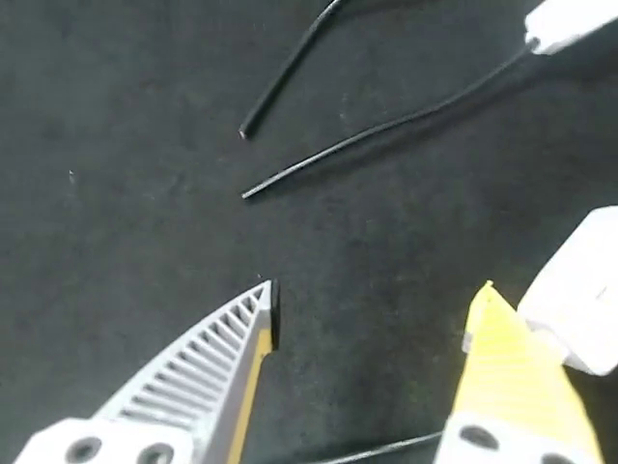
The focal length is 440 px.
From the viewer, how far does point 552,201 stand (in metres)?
0.168

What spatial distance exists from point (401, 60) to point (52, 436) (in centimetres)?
17.8

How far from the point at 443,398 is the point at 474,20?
0.154m

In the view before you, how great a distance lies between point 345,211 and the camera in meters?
0.175

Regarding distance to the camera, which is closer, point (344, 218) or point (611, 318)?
point (611, 318)

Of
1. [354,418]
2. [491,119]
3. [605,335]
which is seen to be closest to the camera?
[605,335]

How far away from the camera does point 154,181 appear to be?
0.187 m

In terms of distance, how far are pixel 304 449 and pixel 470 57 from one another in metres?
0.168

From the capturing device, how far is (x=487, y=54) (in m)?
0.185

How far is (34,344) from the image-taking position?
0.176 m

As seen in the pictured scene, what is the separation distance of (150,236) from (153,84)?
70 mm

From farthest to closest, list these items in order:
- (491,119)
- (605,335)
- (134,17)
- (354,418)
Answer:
(134,17) → (491,119) → (354,418) → (605,335)

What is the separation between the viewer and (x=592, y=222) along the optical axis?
0.473ft

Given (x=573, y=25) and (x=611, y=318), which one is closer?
(x=611, y=318)

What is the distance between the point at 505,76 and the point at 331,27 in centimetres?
7.6

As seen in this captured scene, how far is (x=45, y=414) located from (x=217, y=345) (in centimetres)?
11.5

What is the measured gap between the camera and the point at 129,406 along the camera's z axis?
0.082 meters

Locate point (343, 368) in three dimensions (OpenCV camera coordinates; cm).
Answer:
(1.7, 5.2, 16.2)

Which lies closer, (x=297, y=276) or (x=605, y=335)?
(x=605, y=335)

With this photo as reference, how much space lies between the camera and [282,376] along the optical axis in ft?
0.536

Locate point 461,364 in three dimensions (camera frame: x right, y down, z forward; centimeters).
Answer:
(5.8, 4.9, 15.8)

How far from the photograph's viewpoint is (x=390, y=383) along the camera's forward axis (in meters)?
0.159

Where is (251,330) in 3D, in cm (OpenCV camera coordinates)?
(-1.1, 2.4, 10.4)
